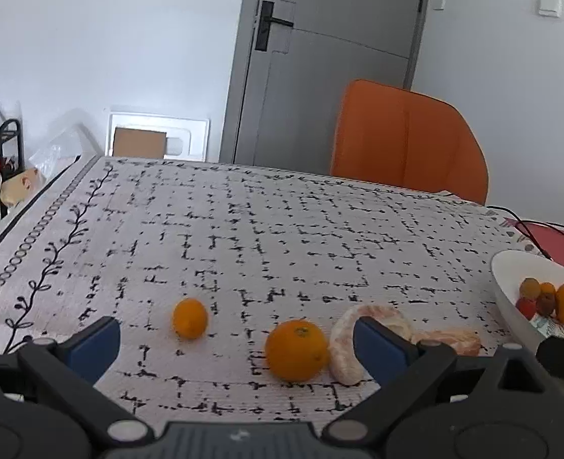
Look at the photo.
1. The spot at pixel (171, 256) — depth?
302 millimetres
2. Looking at this photo, what's the depth of the spot at pixel (197, 127)?
1658 millimetres
3. For this image, determine the depth of the spot at pixel (513, 350).
85 millimetres
4. Is the spot at pixel (437, 369) more remote from the camera than the spot at pixel (41, 251)? Yes or no?
no
5. depth check: the spot at pixel (308, 141) vs the spot at pixel (42, 177), which is farther
the spot at pixel (308, 141)
6. What is the distance between the spot at pixel (437, 369) and the spot at pixel (41, 251), measured point to point?
301 millimetres
